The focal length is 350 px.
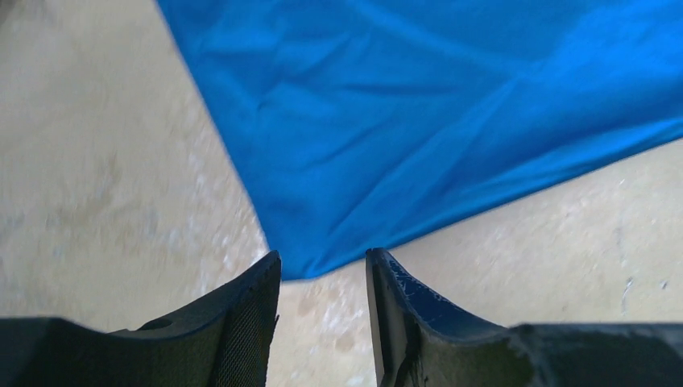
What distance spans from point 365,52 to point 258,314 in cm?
16.5

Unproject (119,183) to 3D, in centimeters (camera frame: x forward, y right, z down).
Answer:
(23.0, -15.2, -0.9)

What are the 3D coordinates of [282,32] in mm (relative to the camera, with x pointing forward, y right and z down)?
(210, -39, -100)

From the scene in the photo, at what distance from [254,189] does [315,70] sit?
8.4 cm

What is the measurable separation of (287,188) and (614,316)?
0.228m

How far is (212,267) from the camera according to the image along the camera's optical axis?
9.24 inches

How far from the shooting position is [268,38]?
211 mm

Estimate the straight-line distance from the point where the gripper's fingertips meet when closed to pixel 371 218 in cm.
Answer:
7.9

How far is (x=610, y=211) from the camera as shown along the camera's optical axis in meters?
0.213

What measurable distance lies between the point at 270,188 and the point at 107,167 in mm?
111

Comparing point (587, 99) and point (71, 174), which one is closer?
point (587, 99)

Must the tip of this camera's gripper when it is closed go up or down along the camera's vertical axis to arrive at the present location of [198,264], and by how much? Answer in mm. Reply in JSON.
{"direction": "down", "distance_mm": 21}

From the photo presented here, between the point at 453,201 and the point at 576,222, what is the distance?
3.11 inches

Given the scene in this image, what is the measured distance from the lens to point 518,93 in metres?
0.205

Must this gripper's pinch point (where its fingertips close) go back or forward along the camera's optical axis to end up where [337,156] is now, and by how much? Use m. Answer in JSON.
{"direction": "forward", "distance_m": 0.070}

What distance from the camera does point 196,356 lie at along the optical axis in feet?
0.212

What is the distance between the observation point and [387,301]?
11.9 centimetres

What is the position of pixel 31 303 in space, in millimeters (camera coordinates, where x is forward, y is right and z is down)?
(247, -227, 77)

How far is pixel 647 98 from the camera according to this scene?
20.0cm

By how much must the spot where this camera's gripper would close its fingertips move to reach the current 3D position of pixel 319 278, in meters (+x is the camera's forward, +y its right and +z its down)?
(0.083, -0.011, 0.029)

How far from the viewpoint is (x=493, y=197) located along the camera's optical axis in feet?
0.708

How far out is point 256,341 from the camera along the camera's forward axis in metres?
0.105

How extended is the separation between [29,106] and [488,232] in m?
0.311

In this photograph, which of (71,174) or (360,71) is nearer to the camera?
(360,71)
